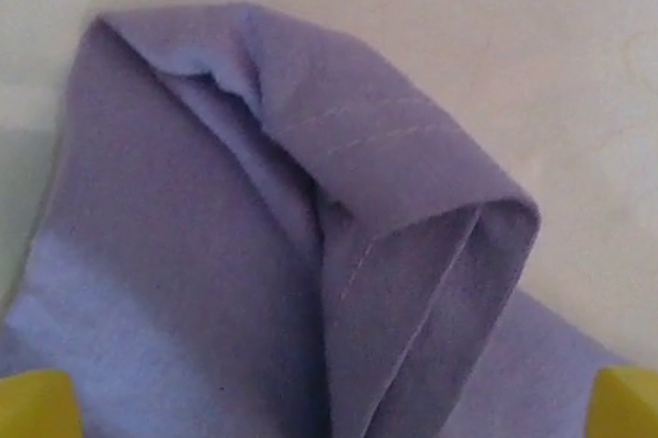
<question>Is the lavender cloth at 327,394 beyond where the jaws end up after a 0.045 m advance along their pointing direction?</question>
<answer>No.</answer>
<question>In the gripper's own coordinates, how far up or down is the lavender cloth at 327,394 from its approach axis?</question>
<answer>Down by 0.032 m.</answer>
